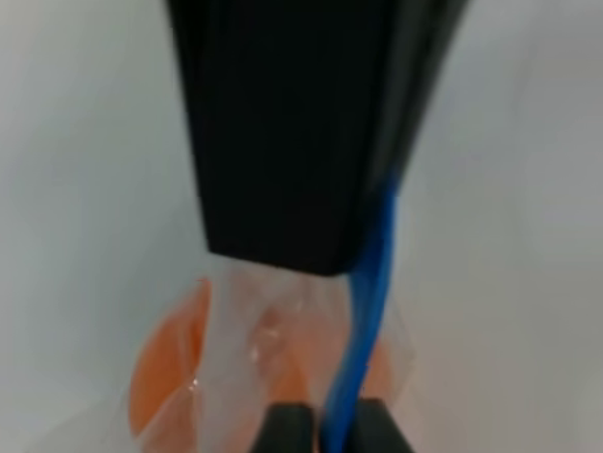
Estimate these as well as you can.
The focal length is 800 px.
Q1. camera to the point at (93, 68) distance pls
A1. 35.3 centimetres

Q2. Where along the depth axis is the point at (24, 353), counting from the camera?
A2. 31.2 centimetres

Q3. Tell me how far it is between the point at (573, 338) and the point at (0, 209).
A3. 25.2 centimetres

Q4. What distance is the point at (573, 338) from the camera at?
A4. 20.3 centimetres

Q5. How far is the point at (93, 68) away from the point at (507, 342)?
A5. 22.6 centimetres

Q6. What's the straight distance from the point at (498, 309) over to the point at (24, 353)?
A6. 18.9 centimetres

